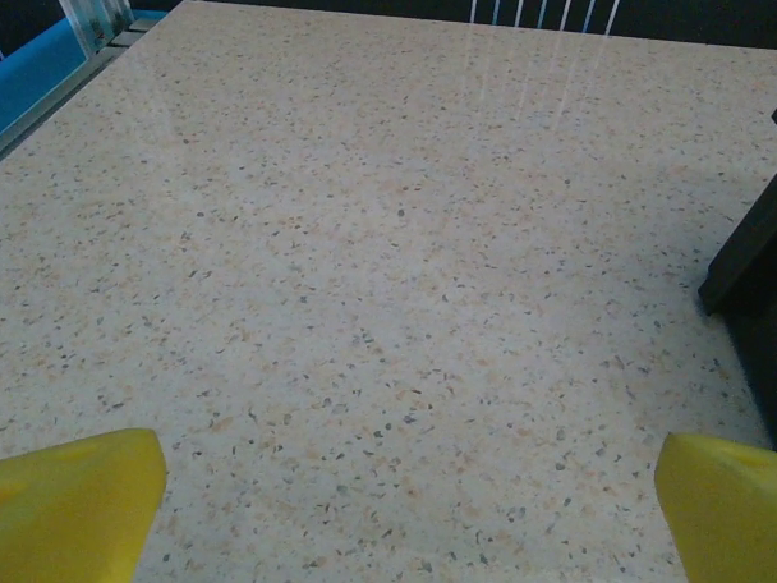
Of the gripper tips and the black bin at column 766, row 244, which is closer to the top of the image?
The black bin at column 766, row 244.
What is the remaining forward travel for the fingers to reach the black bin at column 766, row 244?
Roughly 101 mm.
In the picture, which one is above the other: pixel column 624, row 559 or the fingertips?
The fingertips.
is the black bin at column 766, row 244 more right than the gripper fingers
yes
